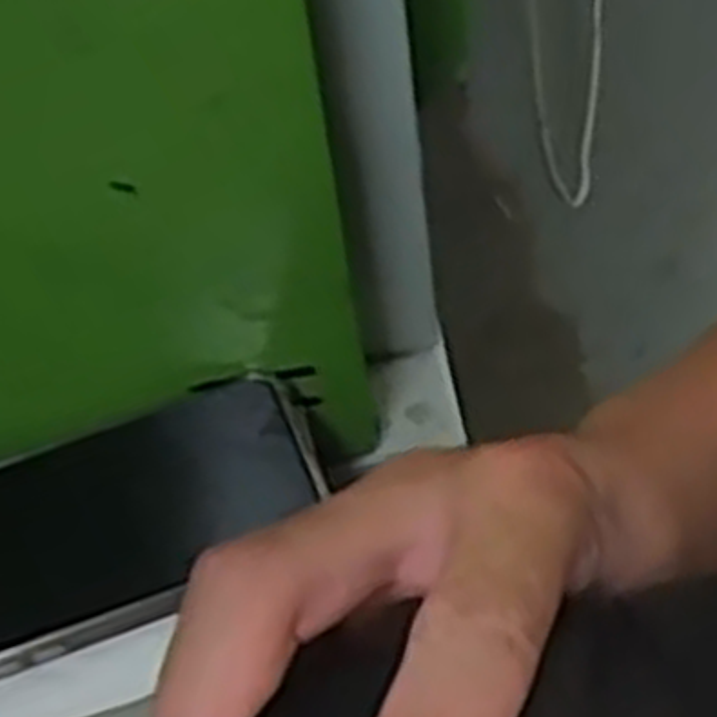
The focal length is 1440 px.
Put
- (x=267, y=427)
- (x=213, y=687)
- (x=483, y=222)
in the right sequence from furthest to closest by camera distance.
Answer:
(x=483, y=222) → (x=267, y=427) → (x=213, y=687)

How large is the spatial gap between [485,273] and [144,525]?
119.4 cm

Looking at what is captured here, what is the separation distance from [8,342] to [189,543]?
103 mm

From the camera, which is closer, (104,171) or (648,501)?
(648,501)

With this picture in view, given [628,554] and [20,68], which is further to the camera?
[20,68]

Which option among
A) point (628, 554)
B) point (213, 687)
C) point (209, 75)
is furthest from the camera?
point (209, 75)

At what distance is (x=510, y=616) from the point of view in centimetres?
23.9

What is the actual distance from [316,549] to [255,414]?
236mm

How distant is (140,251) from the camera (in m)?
0.447

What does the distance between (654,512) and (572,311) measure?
1242 mm

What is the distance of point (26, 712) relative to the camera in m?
0.421

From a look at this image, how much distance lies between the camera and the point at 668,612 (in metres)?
0.270

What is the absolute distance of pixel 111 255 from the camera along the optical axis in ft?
1.463

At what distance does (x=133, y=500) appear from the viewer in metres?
0.499

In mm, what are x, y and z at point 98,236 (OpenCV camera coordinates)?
(-77, -36, 441)

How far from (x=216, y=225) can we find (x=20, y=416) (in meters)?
0.098

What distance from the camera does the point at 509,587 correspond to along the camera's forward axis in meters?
0.247

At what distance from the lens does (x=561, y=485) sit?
0.274m

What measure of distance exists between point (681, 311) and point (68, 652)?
4.073 ft

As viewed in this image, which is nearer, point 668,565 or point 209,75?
point 668,565

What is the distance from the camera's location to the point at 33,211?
43.1 cm

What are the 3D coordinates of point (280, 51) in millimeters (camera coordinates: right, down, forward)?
(-21, -84, 407)

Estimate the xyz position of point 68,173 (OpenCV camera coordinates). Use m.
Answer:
(-0.082, -0.052, 0.422)
